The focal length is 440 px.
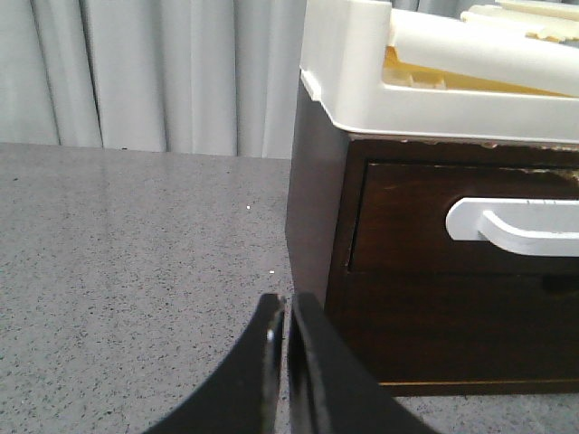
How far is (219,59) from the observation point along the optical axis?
0.707m

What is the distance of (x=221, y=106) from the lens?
29.38 inches

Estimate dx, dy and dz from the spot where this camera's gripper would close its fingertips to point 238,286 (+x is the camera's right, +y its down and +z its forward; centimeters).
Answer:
(-5.3, 5.7, 34.3)

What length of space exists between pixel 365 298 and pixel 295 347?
21.3 cm

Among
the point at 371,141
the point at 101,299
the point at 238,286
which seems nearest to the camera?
the point at 371,141

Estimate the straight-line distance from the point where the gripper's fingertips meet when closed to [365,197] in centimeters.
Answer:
16.6

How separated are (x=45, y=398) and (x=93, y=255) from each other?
0.607 feet

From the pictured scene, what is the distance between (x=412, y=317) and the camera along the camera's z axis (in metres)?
0.317

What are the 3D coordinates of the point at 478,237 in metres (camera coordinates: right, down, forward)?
(0.120, 0.024, 0.286)

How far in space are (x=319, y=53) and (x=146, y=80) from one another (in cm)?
46.1

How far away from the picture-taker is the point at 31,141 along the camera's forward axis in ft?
2.475

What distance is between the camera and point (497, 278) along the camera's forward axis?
308mm

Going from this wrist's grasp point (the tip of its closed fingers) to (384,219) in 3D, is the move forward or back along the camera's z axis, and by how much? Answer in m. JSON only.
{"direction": "forward", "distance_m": 0.164}

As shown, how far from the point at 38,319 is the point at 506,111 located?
1.326 feet

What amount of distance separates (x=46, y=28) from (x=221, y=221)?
41.1 centimetres

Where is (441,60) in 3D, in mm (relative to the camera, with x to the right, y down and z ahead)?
(84, -78, 251)

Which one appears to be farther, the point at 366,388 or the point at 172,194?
the point at 172,194

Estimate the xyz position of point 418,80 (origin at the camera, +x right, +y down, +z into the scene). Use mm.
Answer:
(75, -69, 261)

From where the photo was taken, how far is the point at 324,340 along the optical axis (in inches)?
3.46

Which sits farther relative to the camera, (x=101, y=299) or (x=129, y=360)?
(x=101, y=299)

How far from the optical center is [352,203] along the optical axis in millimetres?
273

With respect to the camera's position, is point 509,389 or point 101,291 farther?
point 101,291

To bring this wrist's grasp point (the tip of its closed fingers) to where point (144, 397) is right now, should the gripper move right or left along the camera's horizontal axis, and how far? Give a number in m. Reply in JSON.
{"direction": "left", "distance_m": 0.108}

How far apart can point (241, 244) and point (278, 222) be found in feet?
0.239

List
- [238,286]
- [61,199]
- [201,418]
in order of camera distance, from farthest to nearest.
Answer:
[61,199]
[238,286]
[201,418]

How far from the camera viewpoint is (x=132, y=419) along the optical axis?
317 millimetres

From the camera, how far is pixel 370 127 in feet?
0.858
